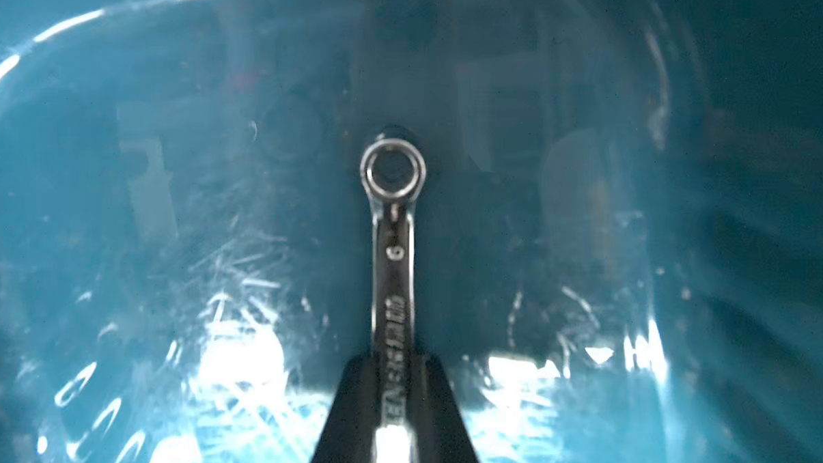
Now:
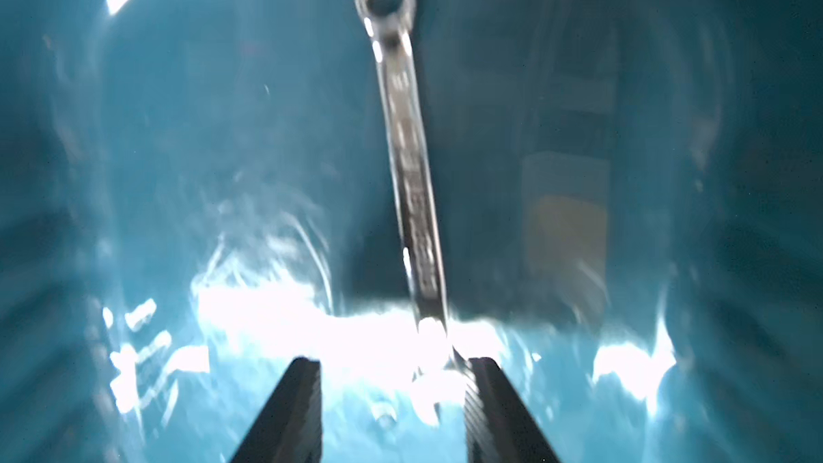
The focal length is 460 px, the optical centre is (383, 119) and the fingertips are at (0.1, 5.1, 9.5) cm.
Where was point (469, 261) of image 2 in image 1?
[459, 299]
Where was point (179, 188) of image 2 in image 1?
[97, 287]
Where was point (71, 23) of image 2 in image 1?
out of view
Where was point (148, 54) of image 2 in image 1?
[37, 142]
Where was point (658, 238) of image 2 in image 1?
[634, 237]
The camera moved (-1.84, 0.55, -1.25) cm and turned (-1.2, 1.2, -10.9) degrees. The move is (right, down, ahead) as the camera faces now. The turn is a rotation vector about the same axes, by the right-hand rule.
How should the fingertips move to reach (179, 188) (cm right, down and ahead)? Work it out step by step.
In image 1: (97, 287)
Lens distortion: small
Corrected for the turn = (97, 287) rotated by (1.2, -1.2, 10.9) degrees = (59, 220)
Disparity in x = 59 - 179 = -120 px
Pixels from centre = 59 - 383 = -324 px
Depth = (focal length * move right - pixels from centre * move ahead) / disparity = (460 * (-1.84) - (-324) * (-1.25)) / (-120) = (-846.4 - 405) / (-120) = -1251.4 / (-120) = 10.4 cm
Right of the camera = (x - centre x) * depth / focal length = (179 - 383) * 10.4 / 460 = -4.6 cm
Down from the camera = (y - centre y) * depth / focal length = (188 - 119) * 10.4 / 460 = 1.6 cm
From the fingertips = (right, down, depth) - fingertips = (-4.6, 1.6, 10.4) - (0.1, 5.1, 9.5) = (-4.7, -3.5, 0.9) cm
Between the fingers? no
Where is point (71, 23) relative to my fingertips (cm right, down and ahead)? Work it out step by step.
In image 1: out of view, so can't triangulate
Depth ~ 8.9 cm
Right of the camera = (x - centre x) * depth / focal length = (71 - 383) * 8.9 / 460 = -6.0 cm
Down from the camera = (y - centre y) * depth / focal length = (23 - 119) * 8.9 / 460 = -1.9 cm
From the fingertips = (right, down, depth) - fingertips = (-6.0, -1.9, 8.9) - (0.1, 5.1, 9.5) = (-6.1, -7.0, -0.6) cm
Between the fingers? no
